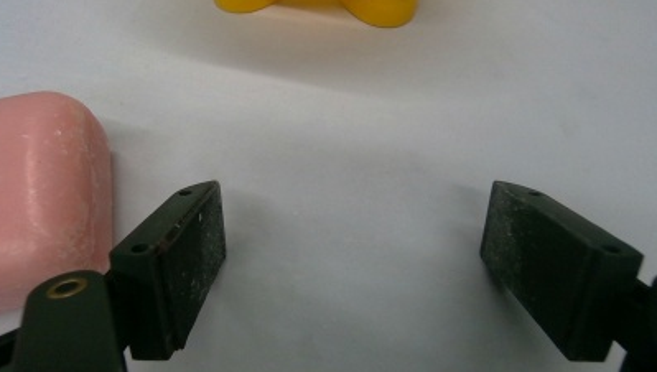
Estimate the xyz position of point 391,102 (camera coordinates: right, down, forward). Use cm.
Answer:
(2.2, -2.9, 12.7)

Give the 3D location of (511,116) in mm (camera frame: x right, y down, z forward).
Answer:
(64, -24, 126)

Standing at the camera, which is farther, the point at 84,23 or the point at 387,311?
the point at 84,23

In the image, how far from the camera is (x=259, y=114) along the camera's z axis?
124 mm

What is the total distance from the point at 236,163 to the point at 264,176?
11 mm

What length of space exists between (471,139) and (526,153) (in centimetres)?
1.8

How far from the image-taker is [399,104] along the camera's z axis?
0.417 ft

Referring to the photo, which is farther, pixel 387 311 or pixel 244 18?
pixel 244 18

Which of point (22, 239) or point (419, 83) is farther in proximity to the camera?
point (419, 83)

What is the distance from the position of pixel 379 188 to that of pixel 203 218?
0.182 ft

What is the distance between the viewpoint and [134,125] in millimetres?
122

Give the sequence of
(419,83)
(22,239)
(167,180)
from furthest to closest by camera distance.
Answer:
(419,83)
(167,180)
(22,239)

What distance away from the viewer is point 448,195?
11.1 cm

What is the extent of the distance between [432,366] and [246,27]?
0.451 ft

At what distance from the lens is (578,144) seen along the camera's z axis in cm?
12.1

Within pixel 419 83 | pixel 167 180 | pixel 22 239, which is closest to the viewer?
pixel 22 239

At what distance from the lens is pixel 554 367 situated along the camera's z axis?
0.288 feet

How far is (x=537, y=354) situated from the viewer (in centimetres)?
9.0

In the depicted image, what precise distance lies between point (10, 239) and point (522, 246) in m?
0.112

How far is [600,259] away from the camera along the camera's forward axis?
60 mm

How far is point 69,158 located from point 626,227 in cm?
15.7

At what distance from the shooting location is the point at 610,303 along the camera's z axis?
62 mm

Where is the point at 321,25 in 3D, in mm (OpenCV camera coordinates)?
(-3, -66, 147)
